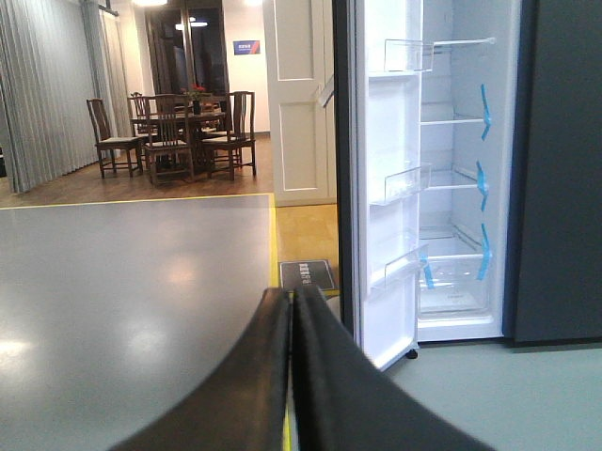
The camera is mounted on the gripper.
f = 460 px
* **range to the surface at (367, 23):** 4.2 feet
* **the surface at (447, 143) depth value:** 7.0 feet
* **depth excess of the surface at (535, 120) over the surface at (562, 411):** 0.9 feet
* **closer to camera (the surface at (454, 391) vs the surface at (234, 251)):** the surface at (454, 391)
